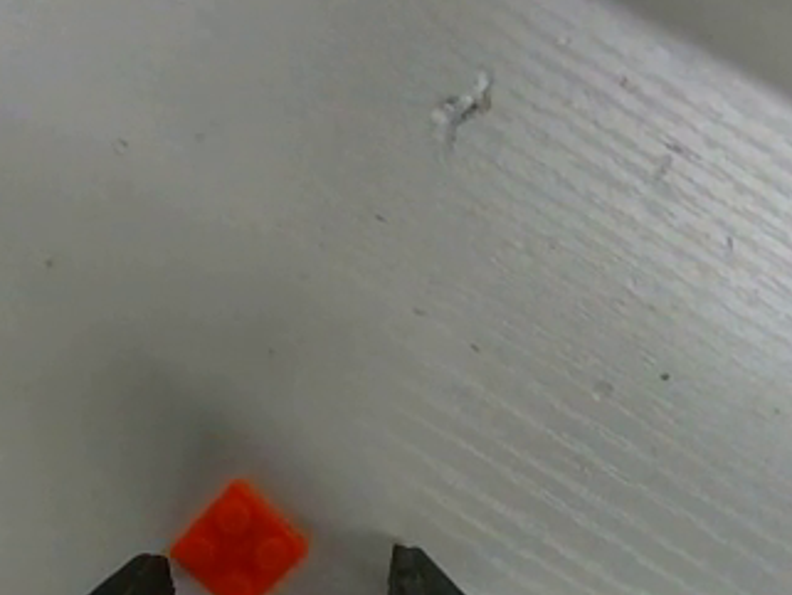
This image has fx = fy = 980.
1. Depth to the loose brick, please. A rough figure will do. Say it as you would aloud.
six inches
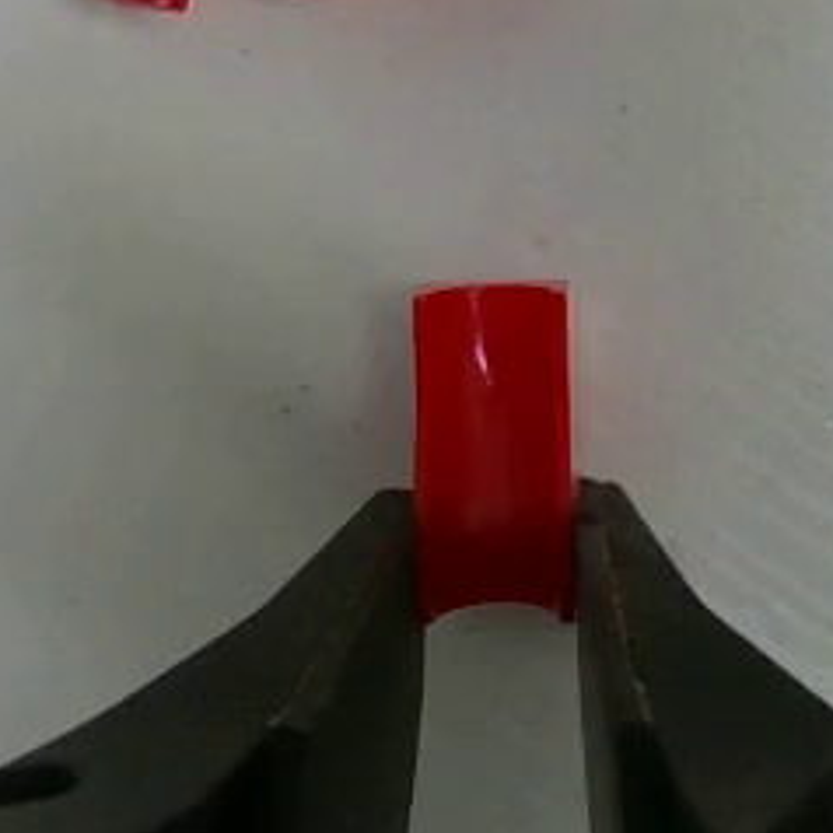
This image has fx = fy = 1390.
2. Depth to the small red lego, please. A rough figure will do. Say it as you would aloud.
six inches
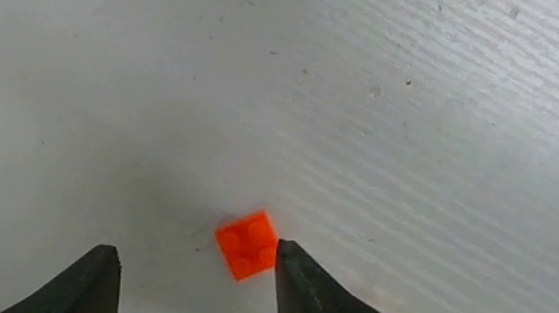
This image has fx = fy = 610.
3. Depth to the single orange-red lego, please. A rough figure will do. Say it as you would aloud.
seven inches
